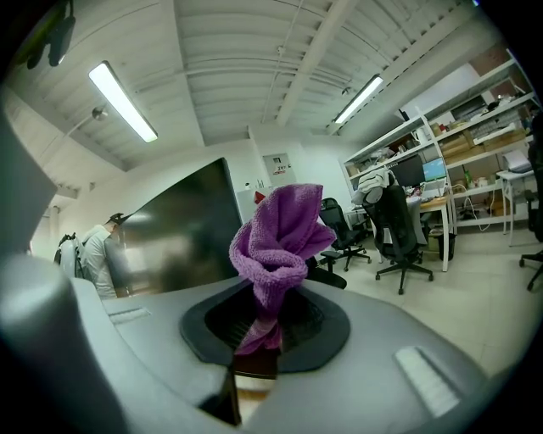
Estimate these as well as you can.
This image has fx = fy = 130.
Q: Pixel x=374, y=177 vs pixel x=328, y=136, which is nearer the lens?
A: pixel x=374, y=177
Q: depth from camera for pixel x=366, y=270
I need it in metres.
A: 1.32m
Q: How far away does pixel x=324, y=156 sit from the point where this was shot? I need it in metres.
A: 2.47m
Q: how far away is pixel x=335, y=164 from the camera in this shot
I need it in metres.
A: 2.52m
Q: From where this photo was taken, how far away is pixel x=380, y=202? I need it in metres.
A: 0.89m
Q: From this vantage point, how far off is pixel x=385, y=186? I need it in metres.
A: 0.81m
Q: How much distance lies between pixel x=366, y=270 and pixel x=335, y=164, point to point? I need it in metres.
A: 2.17m
